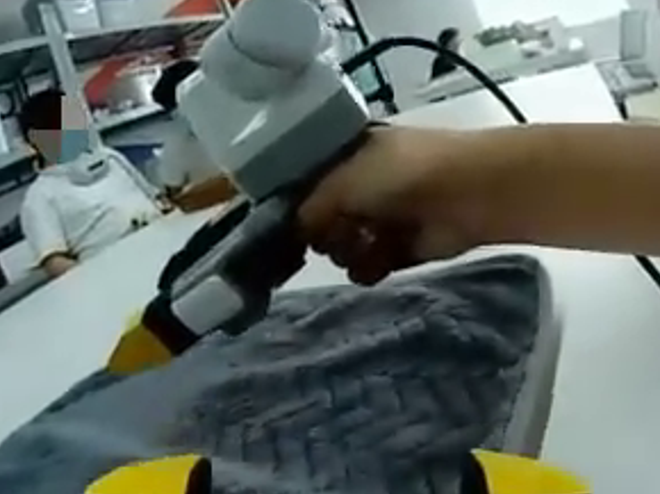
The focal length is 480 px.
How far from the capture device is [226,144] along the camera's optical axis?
19.0cm

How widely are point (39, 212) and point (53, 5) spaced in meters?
1.585

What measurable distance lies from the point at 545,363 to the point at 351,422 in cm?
8.7

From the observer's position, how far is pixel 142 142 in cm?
287.7

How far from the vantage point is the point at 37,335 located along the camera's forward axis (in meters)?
0.585

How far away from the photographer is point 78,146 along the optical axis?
1.461 m

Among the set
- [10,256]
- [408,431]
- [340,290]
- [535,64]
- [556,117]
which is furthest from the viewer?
[535,64]

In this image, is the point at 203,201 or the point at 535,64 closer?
the point at 203,201

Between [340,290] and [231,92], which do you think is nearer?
[231,92]

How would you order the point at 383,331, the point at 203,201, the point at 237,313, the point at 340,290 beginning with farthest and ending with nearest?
the point at 203,201, the point at 340,290, the point at 383,331, the point at 237,313

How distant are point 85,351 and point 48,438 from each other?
0.596 feet

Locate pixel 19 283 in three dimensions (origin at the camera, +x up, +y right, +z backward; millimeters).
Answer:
(-169, -1451, -1931)

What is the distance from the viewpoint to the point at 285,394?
232mm

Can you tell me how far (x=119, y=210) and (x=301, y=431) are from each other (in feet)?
4.810

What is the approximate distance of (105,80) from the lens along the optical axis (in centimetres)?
286.6

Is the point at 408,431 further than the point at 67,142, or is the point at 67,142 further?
the point at 67,142

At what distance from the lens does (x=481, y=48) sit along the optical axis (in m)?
3.168

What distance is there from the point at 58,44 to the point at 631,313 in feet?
9.117

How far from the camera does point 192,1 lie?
3873 mm

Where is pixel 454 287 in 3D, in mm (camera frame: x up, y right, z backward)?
(-23, 70, -268)

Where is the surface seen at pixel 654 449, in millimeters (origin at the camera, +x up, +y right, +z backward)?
(-67, 107, -124)

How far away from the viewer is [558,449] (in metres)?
0.145

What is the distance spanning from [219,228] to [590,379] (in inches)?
7.51
